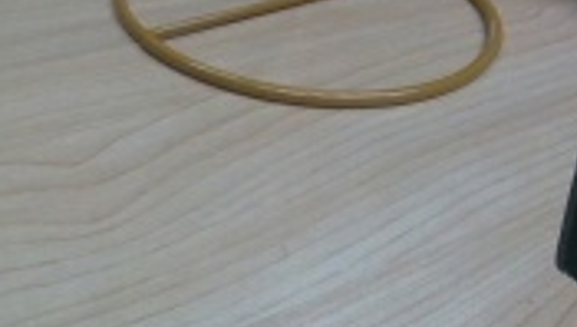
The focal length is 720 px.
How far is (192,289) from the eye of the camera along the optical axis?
6.98 inches

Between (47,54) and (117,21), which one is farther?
(117,21)

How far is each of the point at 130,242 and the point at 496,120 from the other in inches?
5.27

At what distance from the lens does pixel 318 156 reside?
226 mm

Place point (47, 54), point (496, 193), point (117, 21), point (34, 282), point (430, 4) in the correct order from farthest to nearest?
point (430, 4) → point (117, 21) → point (47, 54) → point (496, 193) → point (34, 282)

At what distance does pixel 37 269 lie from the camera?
6.85 inches

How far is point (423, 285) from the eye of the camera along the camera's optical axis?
0.190 meters

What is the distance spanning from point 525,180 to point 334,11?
0.114m

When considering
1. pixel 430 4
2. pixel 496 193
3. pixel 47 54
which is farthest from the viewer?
pixel 430 4

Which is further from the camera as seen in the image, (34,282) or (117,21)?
(117,21)

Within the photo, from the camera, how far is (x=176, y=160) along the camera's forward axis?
21.6cm

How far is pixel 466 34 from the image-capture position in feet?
0.993

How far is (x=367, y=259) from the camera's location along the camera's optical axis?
0.195 metres

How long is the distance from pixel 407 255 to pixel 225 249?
0.047m

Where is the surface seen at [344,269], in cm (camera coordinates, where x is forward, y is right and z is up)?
(19.0, 1.3, -2.7)

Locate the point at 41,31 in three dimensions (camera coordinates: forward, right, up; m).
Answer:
(0.266, -0.096, 0.051)

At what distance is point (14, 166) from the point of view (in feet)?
0.664

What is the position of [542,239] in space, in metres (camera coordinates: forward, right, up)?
(0.211, 0.067, -0.020)

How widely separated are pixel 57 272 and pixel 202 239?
0.039m

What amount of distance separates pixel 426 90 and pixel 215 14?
0.087 m

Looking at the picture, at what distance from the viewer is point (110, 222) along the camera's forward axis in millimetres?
191

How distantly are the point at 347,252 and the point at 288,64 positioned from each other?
9.5cm
